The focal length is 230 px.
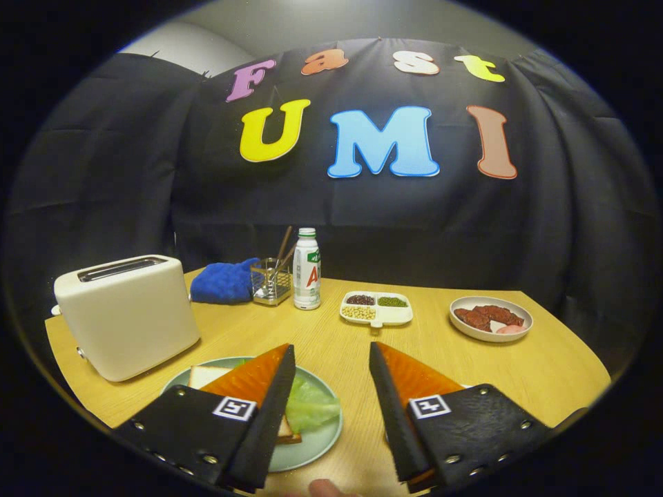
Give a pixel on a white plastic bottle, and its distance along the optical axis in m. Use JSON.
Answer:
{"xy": [306, 269], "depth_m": 0.497}

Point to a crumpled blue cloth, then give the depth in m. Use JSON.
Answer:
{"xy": [221, 282], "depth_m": 0.511}

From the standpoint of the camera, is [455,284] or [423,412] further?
[455,284]

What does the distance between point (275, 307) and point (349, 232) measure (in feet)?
1.14

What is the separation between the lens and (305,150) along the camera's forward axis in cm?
72.0

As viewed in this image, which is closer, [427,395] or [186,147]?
[427,395]

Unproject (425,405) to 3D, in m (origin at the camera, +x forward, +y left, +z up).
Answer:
(0.059, -0.036, -0.067)

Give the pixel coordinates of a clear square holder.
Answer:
[270, 282]

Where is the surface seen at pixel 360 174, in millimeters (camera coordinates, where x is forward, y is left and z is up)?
(673, -92, 269)

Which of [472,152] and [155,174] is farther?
[155,174]

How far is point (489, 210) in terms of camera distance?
56.0 cm

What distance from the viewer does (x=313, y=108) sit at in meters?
0.69

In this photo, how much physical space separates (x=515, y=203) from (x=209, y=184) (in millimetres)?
1173

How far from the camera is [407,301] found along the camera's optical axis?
508 mm

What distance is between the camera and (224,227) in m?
0.86

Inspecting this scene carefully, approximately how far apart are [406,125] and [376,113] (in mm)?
119

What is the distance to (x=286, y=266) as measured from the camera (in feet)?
1.89

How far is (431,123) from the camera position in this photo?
56.6 centimetres

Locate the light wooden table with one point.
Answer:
(544, 366)

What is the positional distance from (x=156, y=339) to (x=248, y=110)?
1018 mm

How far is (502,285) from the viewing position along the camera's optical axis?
1.906 feet

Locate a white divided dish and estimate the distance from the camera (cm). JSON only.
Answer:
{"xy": [376, 308], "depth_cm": 47.7}
